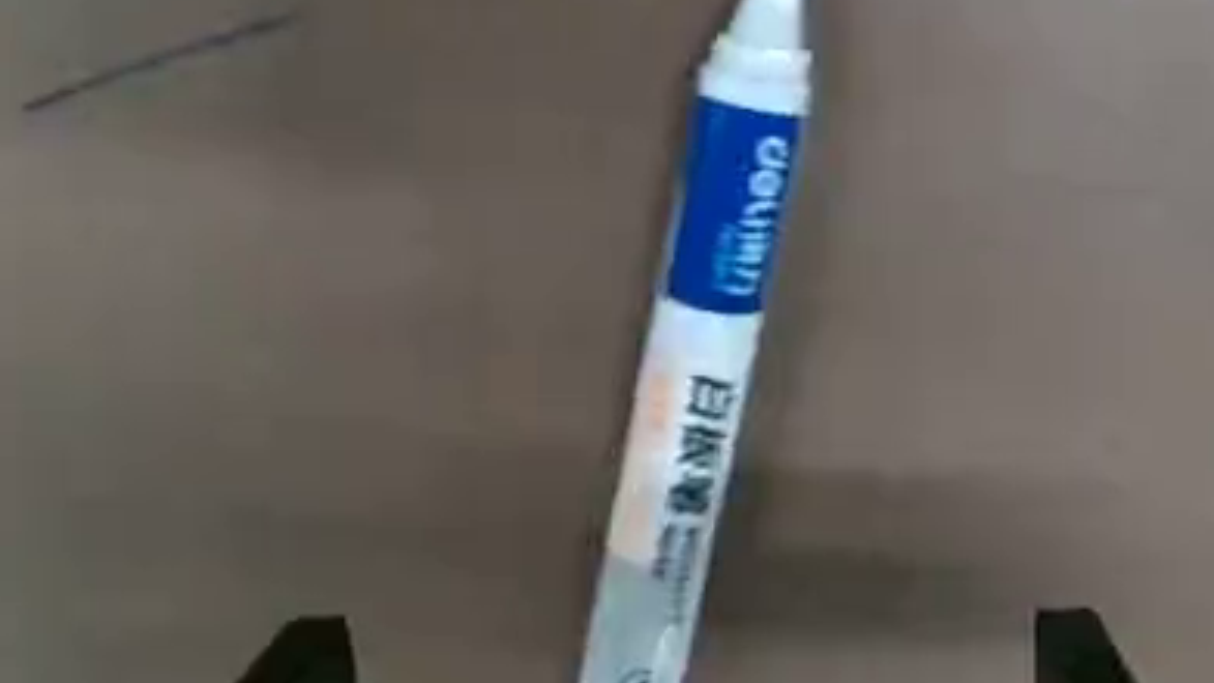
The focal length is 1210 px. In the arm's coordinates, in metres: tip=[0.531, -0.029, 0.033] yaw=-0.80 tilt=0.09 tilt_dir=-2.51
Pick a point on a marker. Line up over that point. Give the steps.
Marker: pixel (690, 355)
Going straight down, the gripper lands at: (713, 556)
Error right in the picture: about -0.002 m
Error up in the picture: about 0.031 m
Picture right, in the arm's axes = (cos(yaw), sin(yaw)) = (cos(-0.80), sin(-0.80)) = (0.697, -0.717)
Picture up, in the arm's axes = (-sin(yaw), cos(yaw)) = (0.717, 0.697)
Move = error right * picture right + error up * picture up = -0.002 * (0.697, -0.717) + 0.031 * (0.717, 0.697) = (0.021, 0.023) m
Target = tip + move = (0.531, -0.029) + (0.021, 0.023) = (0.552, -0.006) m
Length of the move = sqrt(0.021^2 + 0.023^2) = 0.031 m
Lined up to begin with (within 0.02 m)? 0.031 >= 0.02, so no
